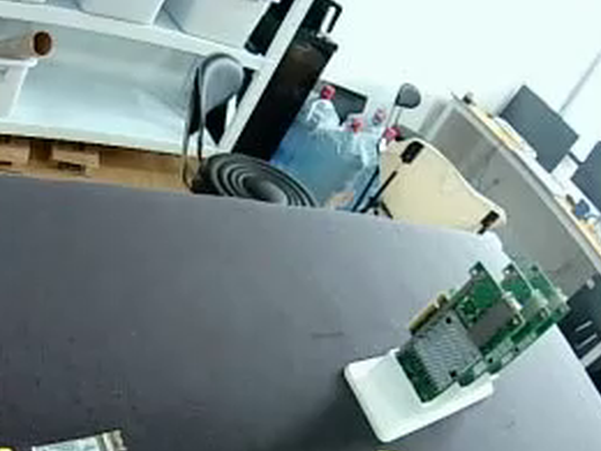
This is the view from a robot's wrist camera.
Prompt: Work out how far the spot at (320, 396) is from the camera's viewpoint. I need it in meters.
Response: 0.386 m

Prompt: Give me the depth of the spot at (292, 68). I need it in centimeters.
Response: 198.3 cm

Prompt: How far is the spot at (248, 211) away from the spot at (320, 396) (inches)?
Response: 8.9 in

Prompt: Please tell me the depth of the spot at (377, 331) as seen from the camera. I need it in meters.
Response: 0.503 m

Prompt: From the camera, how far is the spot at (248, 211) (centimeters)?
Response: 53.1 cm

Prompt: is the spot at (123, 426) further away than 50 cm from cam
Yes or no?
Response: No

